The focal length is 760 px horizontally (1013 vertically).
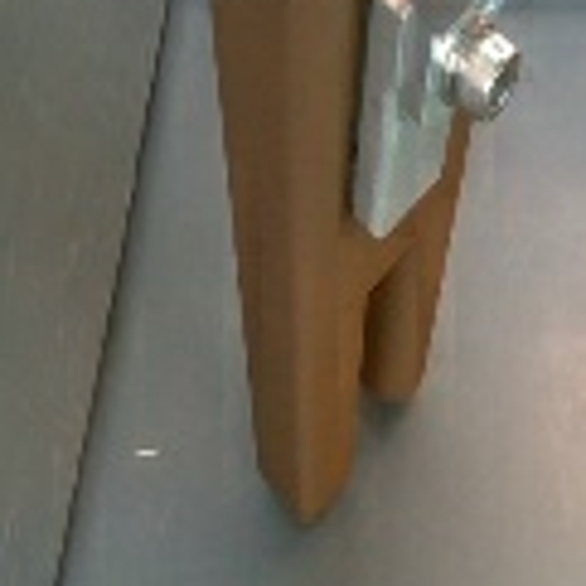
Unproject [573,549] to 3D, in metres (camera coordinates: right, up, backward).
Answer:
(0.086, -0.059, -0.233)

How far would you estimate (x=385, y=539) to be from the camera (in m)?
0.236

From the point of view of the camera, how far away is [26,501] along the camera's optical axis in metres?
0.226

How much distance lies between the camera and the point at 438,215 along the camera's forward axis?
20.3 cm

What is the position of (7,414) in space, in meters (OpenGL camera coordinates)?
(-0.086, -0.027, -0.229)

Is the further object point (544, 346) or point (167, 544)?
point (544, 346)

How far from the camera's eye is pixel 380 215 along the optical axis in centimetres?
15.2

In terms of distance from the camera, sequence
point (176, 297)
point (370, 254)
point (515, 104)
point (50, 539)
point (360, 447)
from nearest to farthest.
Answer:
point (370, 254) < point (50, 539) < point (360, 447) < point (176, 297) < point (515, 104)

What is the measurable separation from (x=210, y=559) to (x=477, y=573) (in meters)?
0.081

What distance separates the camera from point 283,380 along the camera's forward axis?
7.53 inches

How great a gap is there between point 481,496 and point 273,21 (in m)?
0.156

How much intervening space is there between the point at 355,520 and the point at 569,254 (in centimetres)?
11.3

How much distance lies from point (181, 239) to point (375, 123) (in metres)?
0.163

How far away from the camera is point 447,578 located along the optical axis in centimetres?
23.0

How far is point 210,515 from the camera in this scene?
0.794 ft

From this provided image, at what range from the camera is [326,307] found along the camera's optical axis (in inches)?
6.90

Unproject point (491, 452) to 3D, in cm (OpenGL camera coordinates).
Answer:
(6.5, -3.9, -24.8)

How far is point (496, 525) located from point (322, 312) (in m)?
0.099

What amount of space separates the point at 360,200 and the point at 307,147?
18mm

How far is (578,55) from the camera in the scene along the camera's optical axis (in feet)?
1.081

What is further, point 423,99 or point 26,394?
point 26,394

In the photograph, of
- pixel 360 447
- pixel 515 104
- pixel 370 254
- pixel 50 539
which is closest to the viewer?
pixel 370 254

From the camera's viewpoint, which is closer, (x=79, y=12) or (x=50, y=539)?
(x=50, y=539)
